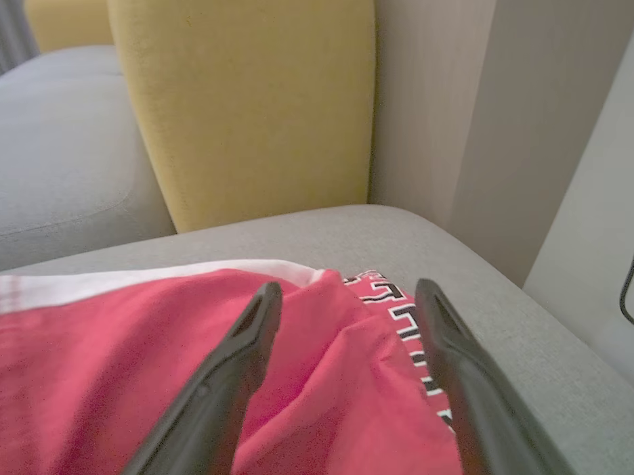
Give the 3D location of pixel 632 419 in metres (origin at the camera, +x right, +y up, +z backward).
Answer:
(0.187, -0.108, -0.169)

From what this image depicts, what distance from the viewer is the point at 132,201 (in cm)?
50.7

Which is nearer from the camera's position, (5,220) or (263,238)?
(263,238)

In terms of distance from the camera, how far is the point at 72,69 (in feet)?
4.41

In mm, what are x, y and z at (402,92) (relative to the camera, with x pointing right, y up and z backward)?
(116, 195, -456)

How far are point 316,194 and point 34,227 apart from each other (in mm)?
369

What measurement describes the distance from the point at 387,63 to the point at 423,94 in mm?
78

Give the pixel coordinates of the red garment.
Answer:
(112, 381)

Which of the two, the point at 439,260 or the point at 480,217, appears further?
the point at 480,217

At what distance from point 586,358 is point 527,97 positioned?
285mm

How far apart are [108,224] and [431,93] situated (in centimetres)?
45.9

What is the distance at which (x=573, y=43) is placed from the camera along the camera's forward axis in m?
0.34

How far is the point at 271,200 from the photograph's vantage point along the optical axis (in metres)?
0.48

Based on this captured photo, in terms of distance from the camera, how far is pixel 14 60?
2790 mm

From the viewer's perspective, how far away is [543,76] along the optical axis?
0.35 metres

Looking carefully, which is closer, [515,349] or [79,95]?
[515,349]

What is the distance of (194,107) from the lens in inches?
15.83

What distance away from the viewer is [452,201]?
1.347ft
